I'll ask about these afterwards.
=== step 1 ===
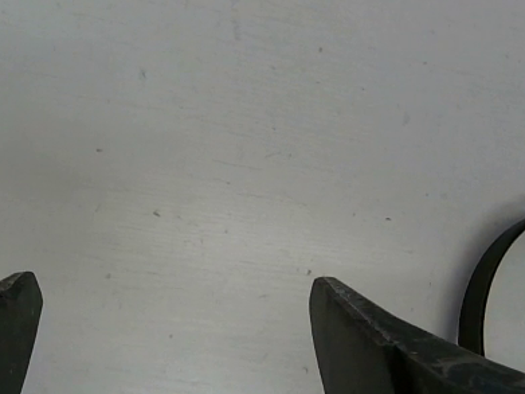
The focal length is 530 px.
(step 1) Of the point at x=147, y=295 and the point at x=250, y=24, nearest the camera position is the point at x=147, y=295.
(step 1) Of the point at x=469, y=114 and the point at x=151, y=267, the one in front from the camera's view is the point at x=151, y=267.
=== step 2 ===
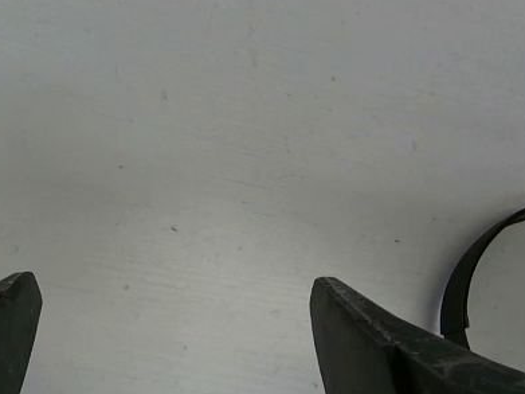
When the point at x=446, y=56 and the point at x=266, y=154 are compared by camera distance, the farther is the point at x=446, y=56.
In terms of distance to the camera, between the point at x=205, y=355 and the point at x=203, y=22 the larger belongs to the point at x=203, y=22.
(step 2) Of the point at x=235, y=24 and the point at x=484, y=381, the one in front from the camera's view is the point at x=484, y=381.
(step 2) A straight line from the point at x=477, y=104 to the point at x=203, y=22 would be 19.7 centimeters long.
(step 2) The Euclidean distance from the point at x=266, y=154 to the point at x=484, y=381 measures 26.1 centimeters.
